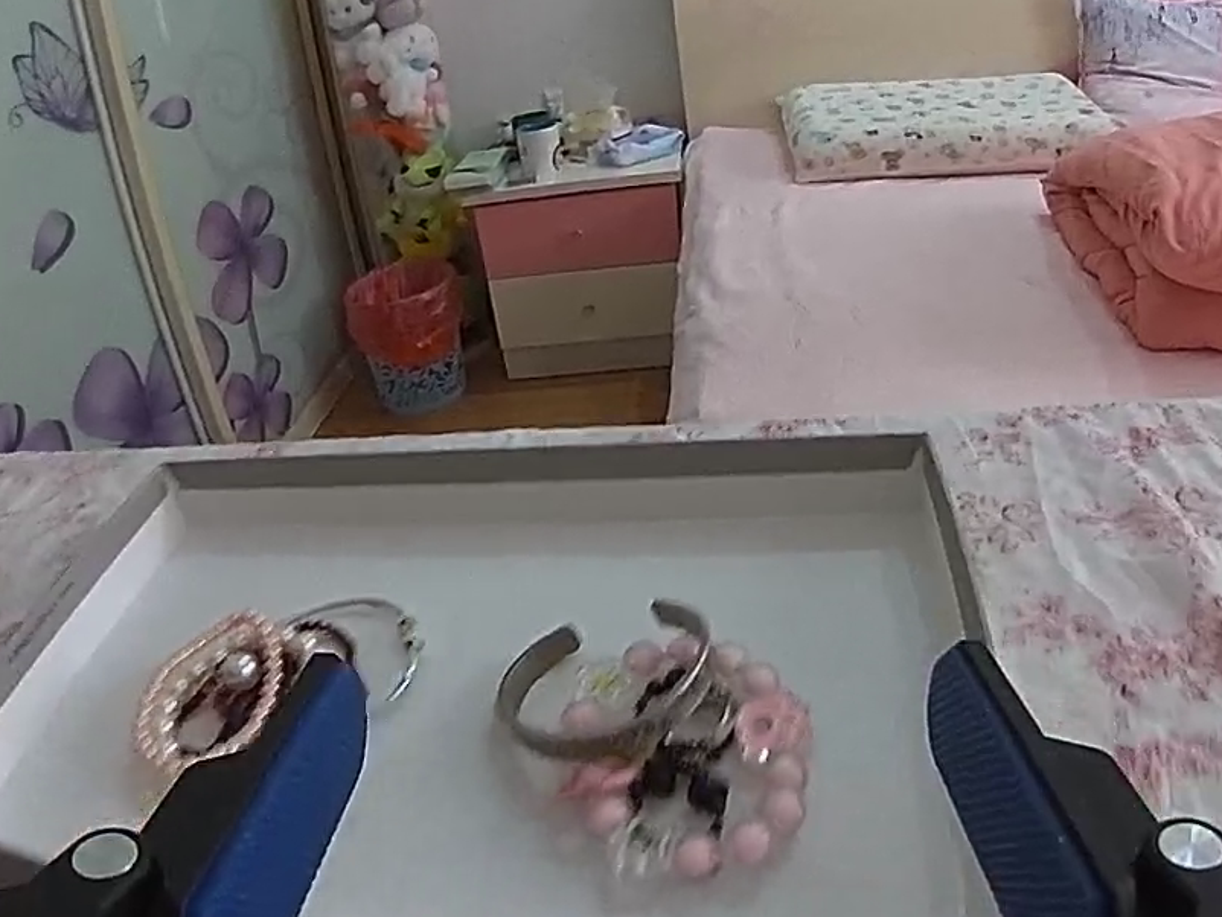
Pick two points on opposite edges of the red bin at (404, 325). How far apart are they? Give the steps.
Real size ≈ 24.4 cm
Opposite edges: (354, 346), (463, 330)
Size in the image = √((463 - 354)² + (346 - 330)²) = 110 px
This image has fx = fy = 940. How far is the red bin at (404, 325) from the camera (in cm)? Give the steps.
Distance from the camera = focal length × real size / size in the image = 940 × 24.4 / 110 = 208.5 cm
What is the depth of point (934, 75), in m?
1.984
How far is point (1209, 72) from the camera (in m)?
1.773
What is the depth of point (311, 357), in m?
2.082
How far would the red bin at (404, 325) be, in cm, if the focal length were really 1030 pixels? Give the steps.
Distance from the camera = focal length × real size / size in the image = 1030 × 24.4 / 110 = 228.5 cm
